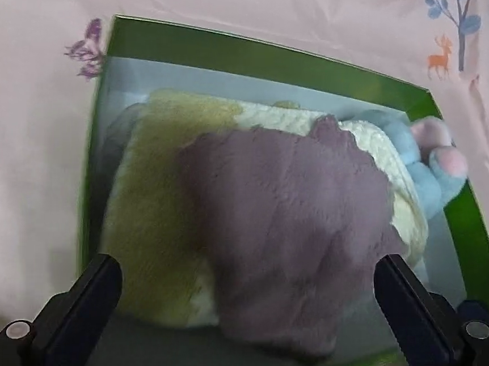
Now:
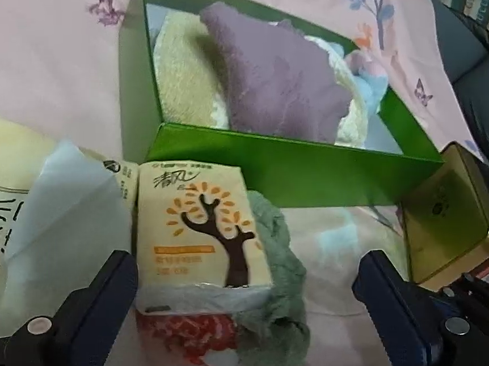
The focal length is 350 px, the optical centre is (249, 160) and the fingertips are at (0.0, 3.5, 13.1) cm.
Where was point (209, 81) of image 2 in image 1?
[193, 241]
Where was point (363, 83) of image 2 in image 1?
[432, 181]
